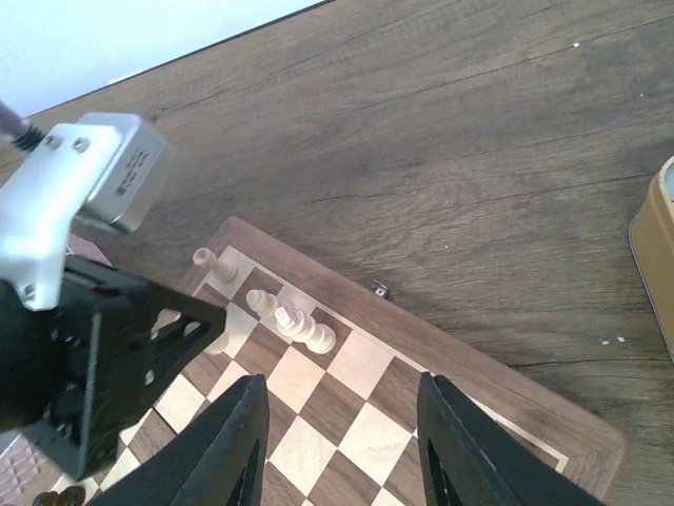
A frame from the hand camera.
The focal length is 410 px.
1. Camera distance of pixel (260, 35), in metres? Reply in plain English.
Measured from the camera, pixel (260, 35) is 0.475 m away.
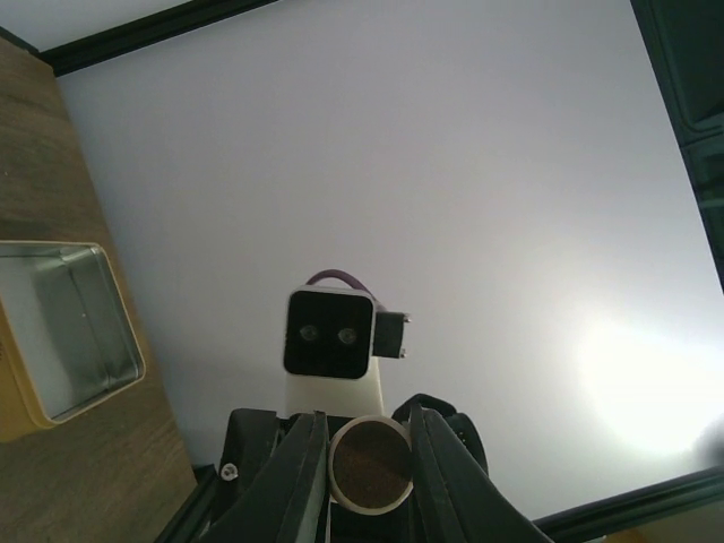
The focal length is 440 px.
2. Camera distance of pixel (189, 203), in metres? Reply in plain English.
Measured from the camera, pixel (189, 203) is 0.757 m away.
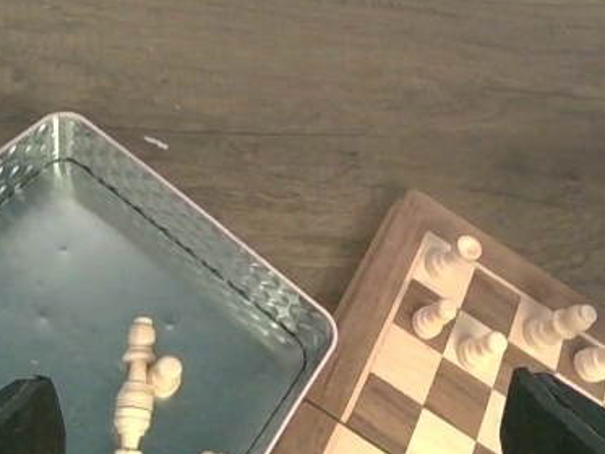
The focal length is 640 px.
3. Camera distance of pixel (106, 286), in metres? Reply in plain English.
Measured from the camera, pixel (106, 286) is 0.313 m away.
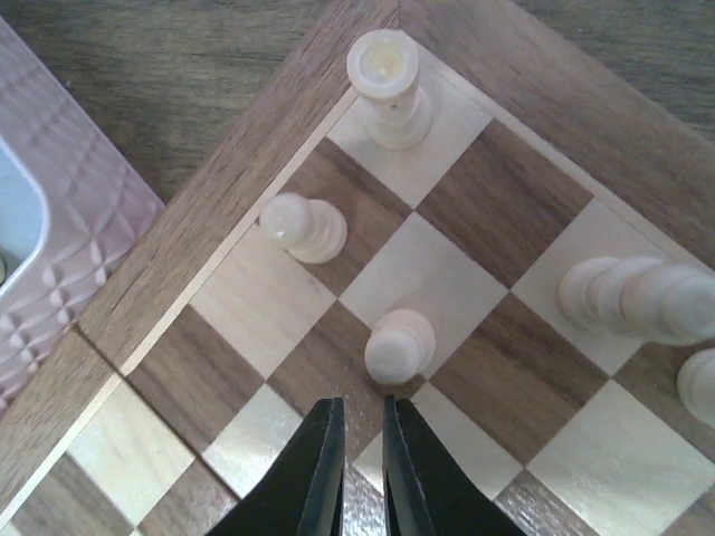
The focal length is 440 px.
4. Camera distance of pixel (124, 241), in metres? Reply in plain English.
Measured from the camera, pixel (124, 241) is 0.125 m away.
